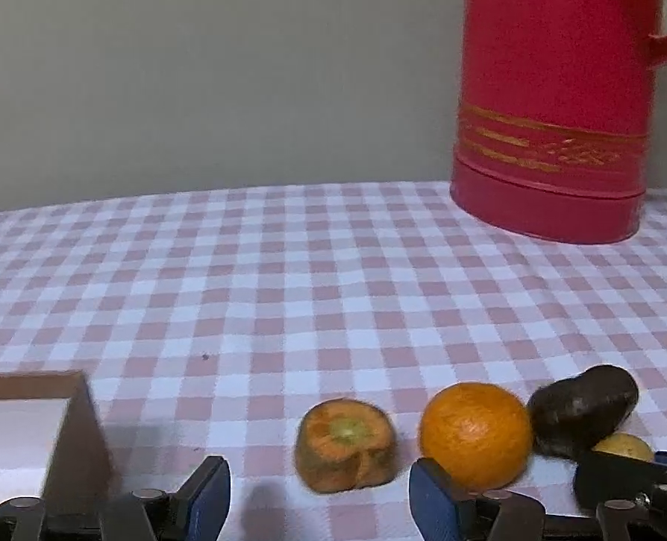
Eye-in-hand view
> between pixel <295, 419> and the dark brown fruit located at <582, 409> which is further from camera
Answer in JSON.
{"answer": "pixel <295, 419>"}
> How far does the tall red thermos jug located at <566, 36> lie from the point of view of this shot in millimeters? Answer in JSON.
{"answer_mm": 298}
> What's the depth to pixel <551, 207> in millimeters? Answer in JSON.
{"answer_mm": 345}
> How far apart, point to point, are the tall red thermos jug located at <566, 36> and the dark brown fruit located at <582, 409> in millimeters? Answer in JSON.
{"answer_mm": 238}
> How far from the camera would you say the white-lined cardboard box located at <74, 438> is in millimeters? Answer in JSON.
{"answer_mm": 147}
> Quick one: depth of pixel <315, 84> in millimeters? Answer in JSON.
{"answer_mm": 440}
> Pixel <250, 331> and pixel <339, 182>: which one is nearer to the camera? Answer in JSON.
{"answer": "pixel <250, 331>"}
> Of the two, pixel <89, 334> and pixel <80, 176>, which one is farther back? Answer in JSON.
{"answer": "pixel <80, 176>"}
